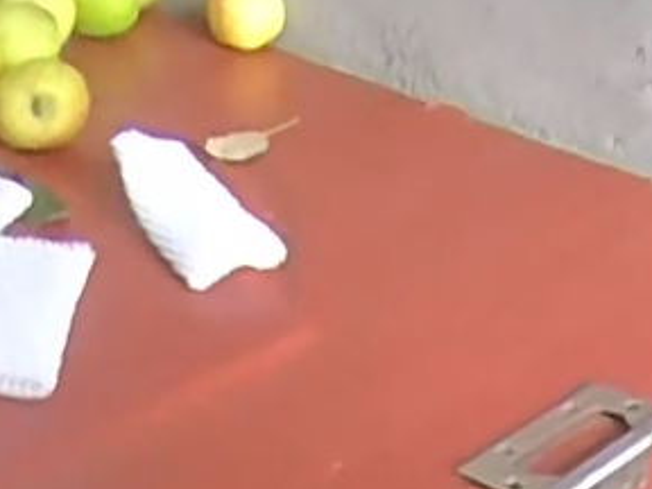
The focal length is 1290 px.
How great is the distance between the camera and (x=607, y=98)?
78.1 cm

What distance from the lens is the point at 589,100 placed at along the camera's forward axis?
79.2 cm

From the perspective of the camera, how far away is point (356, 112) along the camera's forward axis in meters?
0.919

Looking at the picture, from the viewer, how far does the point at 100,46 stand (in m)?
0.974

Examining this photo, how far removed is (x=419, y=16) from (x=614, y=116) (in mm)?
153

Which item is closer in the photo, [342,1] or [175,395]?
[175,395]

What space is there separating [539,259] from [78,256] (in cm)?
23.2

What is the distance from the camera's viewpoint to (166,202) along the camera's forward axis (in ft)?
2.205

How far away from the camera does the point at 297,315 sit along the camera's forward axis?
0.612 m

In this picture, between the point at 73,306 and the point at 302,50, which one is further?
the point at 302,50

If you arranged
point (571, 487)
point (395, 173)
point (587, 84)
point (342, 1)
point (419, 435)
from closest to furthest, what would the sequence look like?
point (571, 487) → point (419, 435) → point (395, 173) → point (587, 84) → point (342, 1)

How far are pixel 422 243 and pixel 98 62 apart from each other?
0.436m

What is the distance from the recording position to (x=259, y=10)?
0.959 m

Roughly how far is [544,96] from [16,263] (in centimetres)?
36.0

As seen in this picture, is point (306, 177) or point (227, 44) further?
point (227, 44)

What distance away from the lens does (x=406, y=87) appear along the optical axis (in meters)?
0.931

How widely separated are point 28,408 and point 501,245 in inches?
9.93

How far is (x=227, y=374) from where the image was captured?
1.877 ft

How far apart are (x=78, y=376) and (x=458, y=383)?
0.559ft

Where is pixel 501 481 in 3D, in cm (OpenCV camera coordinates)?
(6.8, 9.2, 50.8)

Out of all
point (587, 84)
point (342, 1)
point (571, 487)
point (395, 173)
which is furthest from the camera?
point (342, 1)

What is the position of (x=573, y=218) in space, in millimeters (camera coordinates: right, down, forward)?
(129, -14, 688)

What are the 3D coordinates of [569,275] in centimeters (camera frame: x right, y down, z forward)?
(12.0, 1.5, 65.1)
